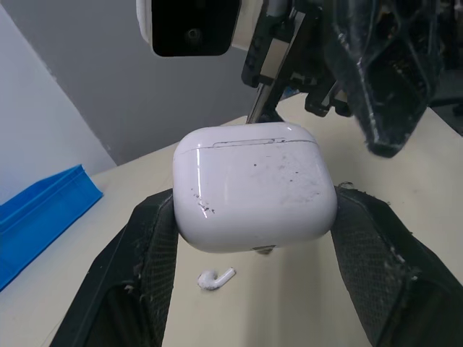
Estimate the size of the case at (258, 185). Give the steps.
Real size: about 4.9 cm
Opposite edges: (173, 193), (330, 180)
Size in the image = sqrt((330 - 173)^2 + (193 - 180)^2) = 158 px
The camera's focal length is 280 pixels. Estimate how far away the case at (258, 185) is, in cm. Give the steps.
Depth = focal length * real size / size in the image = 280 * 4.9 / 158 = 8.7 cm
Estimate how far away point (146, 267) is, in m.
0.06
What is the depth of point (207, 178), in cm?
8.6
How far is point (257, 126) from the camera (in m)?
0.10
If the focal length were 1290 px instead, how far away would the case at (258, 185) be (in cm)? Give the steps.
Depth = focal length * real size / size in the image = 1290 * 4.9 / 158 = 40.0 cm
